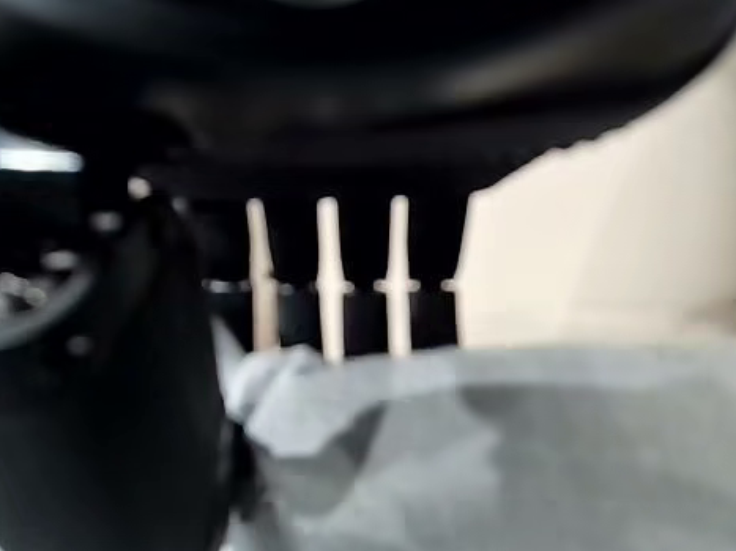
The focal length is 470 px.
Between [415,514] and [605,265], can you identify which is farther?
[605,265]

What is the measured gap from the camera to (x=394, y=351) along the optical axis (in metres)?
0.122

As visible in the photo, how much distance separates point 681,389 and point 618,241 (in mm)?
270

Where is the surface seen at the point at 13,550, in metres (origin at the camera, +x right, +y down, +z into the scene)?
(-0.055, 0.043, 0.070)

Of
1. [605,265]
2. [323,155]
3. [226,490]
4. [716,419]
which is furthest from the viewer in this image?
[605,265]

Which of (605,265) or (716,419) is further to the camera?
(605,265)

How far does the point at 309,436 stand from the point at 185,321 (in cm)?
4.4

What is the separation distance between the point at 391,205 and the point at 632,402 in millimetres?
78

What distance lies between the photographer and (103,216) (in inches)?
2.56

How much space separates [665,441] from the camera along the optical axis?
0.119 metres

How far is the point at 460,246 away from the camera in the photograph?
120mm

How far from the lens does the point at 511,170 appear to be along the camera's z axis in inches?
3.02

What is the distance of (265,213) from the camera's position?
4.20 inches

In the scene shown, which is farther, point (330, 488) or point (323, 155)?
point (330, 488)

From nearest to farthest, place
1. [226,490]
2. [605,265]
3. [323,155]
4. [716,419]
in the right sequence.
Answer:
[323,155] → [226,490] → [716,419] → [605,265]

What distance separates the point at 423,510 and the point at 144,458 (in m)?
0.062

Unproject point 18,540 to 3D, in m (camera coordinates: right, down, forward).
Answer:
(-0.053, 0.040, 0.068)

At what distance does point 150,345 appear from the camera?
0.066m

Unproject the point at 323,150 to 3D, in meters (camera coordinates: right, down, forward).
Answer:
(-0.006, -0.016, 0.063)

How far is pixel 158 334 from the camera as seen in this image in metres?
0.067

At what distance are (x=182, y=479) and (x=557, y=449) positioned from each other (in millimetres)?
85

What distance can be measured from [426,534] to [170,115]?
3.74 inches

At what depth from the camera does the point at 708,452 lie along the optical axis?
0.117m
